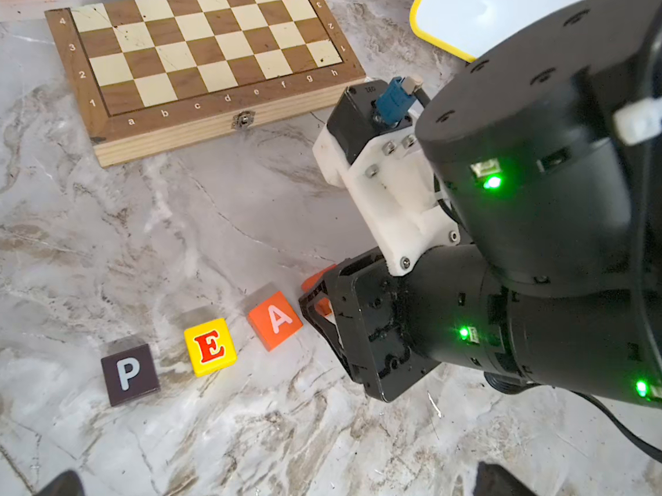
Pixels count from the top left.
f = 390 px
**to reach the dark block at (130, 367) do the jaws go right?**
Nope

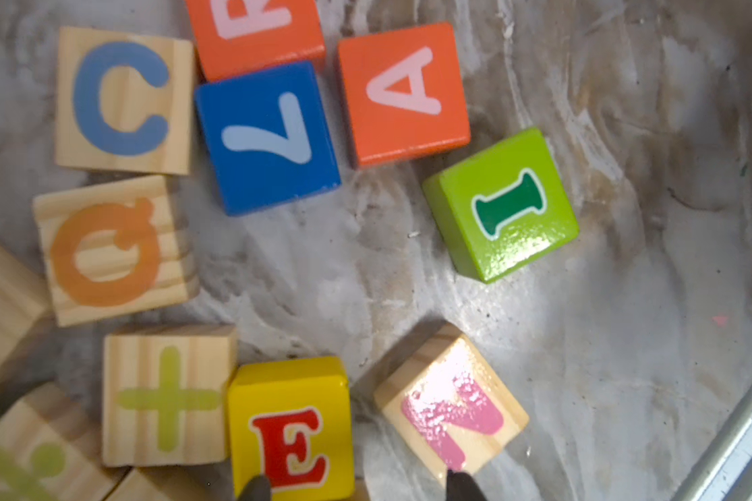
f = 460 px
**to reach the blue block at (262, 116) do the jaws go right?**
Nope

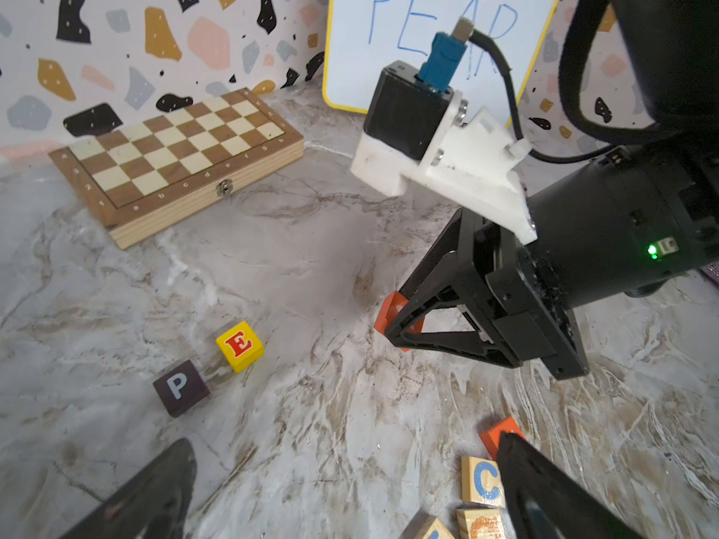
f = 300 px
**to reach the dark block at (182, 388) do the jaws go right?**
Nope

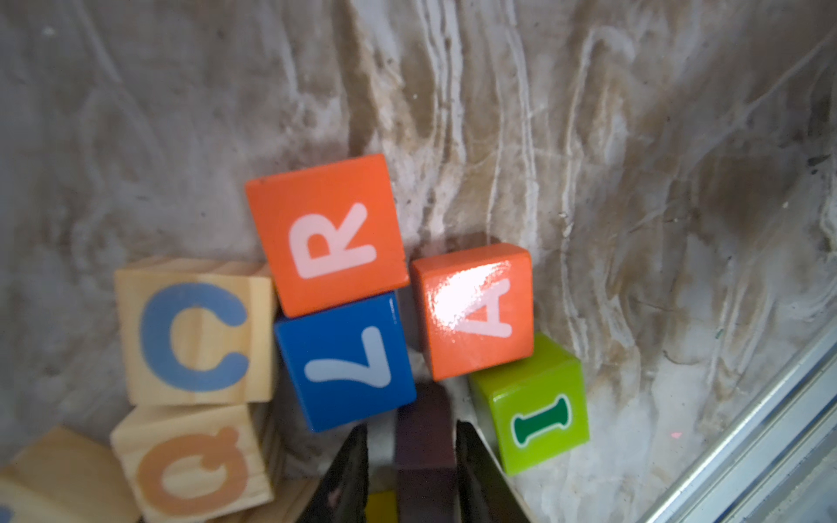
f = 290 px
**to reach the blue block at (344, 345) do the jaws go right?**
Nope

